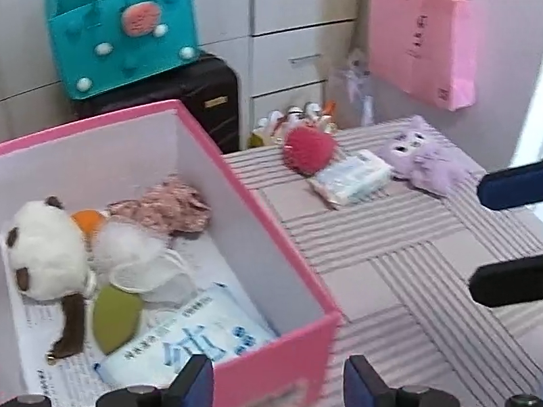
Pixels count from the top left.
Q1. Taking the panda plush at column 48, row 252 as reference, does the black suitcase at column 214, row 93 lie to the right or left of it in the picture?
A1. right

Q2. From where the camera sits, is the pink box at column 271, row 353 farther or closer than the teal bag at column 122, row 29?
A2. closer

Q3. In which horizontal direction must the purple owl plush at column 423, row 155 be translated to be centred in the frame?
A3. left

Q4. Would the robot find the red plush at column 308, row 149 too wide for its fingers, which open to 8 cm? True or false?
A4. false

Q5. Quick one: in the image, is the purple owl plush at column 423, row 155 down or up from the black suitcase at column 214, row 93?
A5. down

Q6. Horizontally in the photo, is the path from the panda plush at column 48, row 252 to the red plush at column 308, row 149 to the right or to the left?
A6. right

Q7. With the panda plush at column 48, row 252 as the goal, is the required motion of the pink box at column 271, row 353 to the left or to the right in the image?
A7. left

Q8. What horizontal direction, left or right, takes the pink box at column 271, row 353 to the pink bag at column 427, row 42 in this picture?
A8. right

